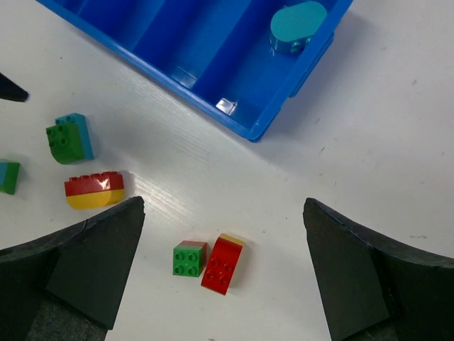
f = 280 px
Q1. If the camera were rotated 180 degrees about its viewing axis, would the red lego at [109, 180] appear to the right of the gripper?
a: yes
b: no
A1. a: yes

Q2. Which image half, right or left, should the arm drop a lid in so it shares a side with the red lego at [109, 180]?
a: left
b: right
A2. a: left

